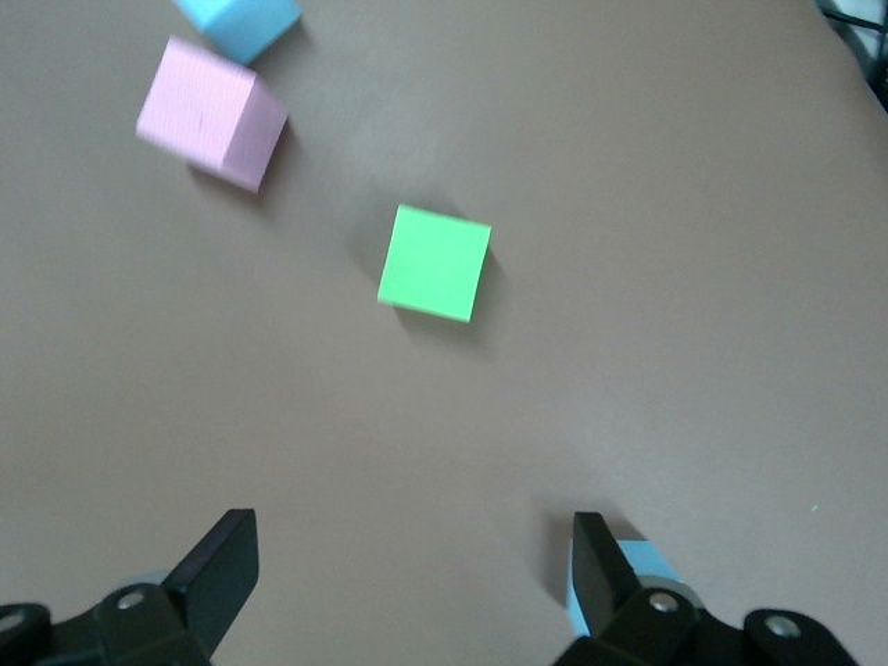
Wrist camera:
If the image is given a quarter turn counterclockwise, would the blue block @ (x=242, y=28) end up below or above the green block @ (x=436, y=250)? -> Below.
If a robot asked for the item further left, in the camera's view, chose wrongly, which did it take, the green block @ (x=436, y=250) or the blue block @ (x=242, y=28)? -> The green block.
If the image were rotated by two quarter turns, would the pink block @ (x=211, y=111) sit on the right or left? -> Right.
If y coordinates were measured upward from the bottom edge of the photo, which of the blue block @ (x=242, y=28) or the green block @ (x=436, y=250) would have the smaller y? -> The green block.
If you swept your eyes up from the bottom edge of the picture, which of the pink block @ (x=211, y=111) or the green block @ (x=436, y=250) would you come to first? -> The green block.
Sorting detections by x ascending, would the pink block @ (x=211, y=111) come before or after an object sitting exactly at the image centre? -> Before.
